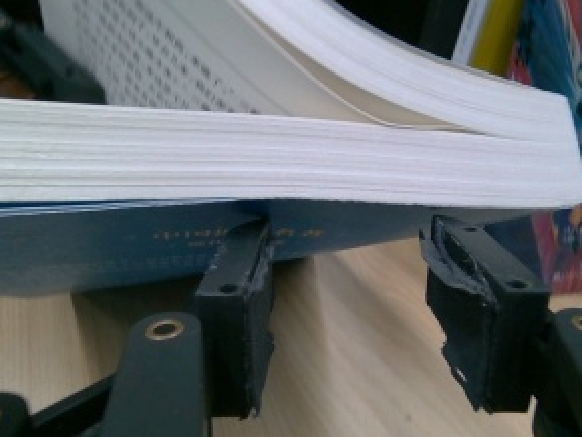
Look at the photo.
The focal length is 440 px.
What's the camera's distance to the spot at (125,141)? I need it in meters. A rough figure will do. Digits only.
0.09

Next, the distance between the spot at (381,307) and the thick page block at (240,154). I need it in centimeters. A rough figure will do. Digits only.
22

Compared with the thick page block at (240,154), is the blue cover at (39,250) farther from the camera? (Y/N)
Y

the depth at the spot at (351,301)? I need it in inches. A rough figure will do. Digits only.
12

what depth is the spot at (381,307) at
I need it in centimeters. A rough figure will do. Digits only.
29

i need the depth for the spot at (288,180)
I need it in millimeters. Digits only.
102

